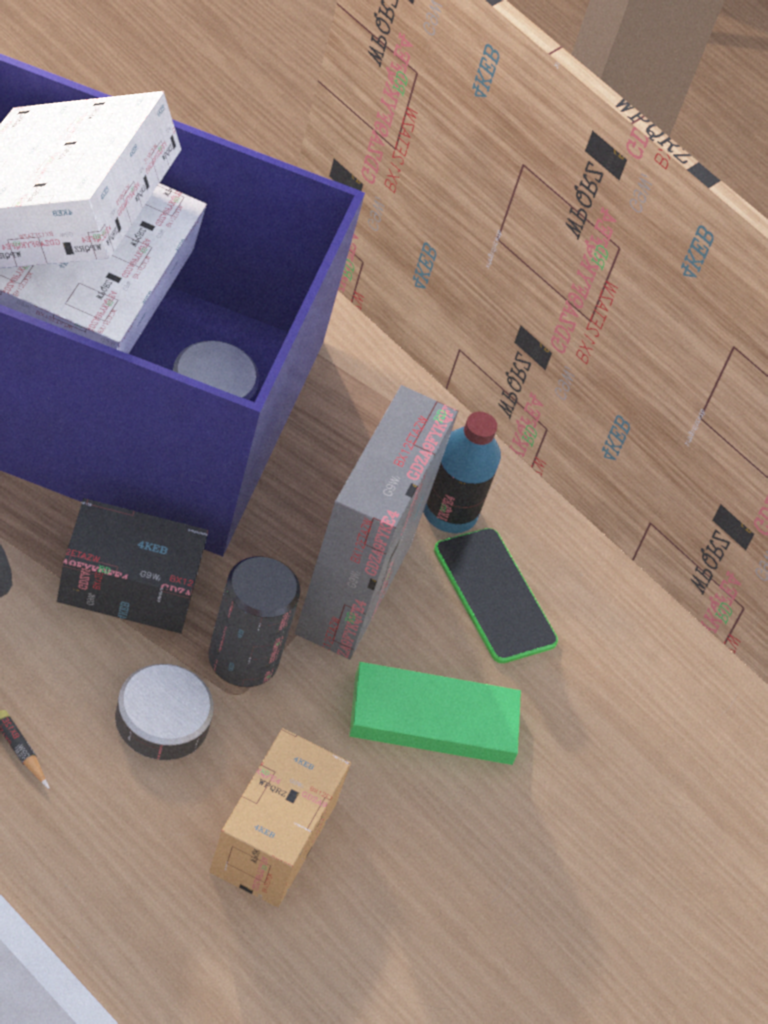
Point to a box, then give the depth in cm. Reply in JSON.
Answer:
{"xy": [131, 565], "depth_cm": 231.3}

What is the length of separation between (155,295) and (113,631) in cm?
32.2

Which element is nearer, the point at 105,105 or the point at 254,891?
the point at 254,891

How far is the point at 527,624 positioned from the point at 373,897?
1.109 ft

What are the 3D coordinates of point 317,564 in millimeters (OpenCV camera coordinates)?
(-60, 47, 2293)

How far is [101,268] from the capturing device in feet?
7.800

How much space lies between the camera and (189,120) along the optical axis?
399.6 centimetres

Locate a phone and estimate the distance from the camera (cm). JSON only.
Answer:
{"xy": [495, 595], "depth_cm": 244.7}

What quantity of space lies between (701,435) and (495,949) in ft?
2.527

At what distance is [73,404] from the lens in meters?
2.320

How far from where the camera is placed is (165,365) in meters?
2.542

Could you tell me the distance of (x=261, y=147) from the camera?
13.097 ft

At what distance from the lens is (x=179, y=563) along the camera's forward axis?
91.55 inches

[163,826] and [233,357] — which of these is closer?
[163,826]

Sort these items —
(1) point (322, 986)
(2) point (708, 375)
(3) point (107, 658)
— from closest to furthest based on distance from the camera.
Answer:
(1) point (322, 986) < (3) point (107, 658) < (2) point (708, 375)

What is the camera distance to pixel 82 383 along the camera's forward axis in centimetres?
229.4

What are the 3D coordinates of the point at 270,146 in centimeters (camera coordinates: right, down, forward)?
(-17.7, -57.1, 399.7)

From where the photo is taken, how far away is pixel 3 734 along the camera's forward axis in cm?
224.8

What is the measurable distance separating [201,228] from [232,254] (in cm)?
4.1
